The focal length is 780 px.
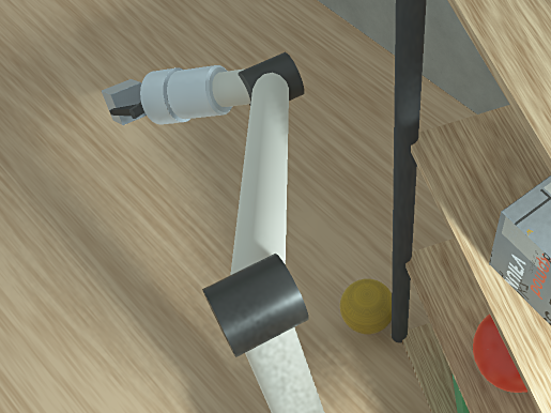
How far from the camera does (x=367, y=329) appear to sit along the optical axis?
2.939ft

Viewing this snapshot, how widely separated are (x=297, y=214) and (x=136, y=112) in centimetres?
24.3

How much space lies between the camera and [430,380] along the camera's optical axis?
884 mm

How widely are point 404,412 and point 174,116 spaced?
452 mm

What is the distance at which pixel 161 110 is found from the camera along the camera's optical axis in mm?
983

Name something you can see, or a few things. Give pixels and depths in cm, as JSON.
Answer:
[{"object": "block", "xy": [123, 98], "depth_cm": 102.1}, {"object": "ball", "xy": [366, 306], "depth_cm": 88.6}]

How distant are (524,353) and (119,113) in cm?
65.7

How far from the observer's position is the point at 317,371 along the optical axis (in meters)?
0.92

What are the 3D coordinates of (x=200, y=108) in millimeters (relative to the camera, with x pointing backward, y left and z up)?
(-960, 90, 118)

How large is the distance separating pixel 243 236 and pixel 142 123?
57.2 centimetres

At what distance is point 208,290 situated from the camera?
56.6 cm

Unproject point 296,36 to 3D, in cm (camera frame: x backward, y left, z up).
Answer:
(-121.3, -3.3, 26.2)

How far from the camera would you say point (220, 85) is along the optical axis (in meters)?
0.94

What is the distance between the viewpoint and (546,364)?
1.614 feet

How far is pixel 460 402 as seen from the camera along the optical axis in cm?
82.5
